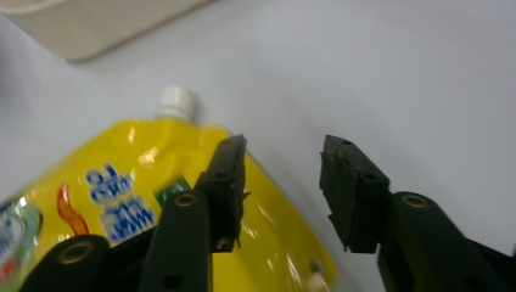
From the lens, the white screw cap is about 0.17 meters away.
